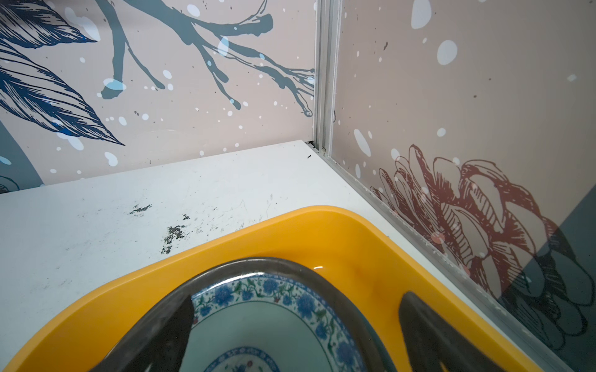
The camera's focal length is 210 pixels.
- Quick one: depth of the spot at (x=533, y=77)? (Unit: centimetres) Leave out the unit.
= 17.9
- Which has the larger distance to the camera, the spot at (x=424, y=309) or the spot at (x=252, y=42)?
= spot at (x=252, y=42)
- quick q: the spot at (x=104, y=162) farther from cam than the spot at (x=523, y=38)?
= yes
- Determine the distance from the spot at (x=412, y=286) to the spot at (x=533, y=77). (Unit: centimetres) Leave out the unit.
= 19.7
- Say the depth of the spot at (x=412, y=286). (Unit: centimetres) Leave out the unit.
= 15.7
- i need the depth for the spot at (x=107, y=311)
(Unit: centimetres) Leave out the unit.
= 14.1
